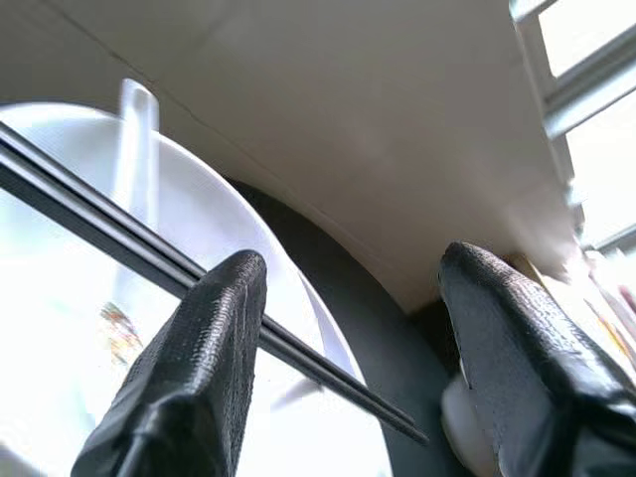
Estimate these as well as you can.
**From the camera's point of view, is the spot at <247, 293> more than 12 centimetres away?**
no

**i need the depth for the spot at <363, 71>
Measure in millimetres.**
approximately 347 millimetres

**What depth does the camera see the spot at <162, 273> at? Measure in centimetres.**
approximately 12.3 centimetres

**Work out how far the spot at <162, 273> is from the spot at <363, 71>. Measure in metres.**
approximately 0.284 metres

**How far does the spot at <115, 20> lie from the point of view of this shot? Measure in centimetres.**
approximately 27.4 centimetres

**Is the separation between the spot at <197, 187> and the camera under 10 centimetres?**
no

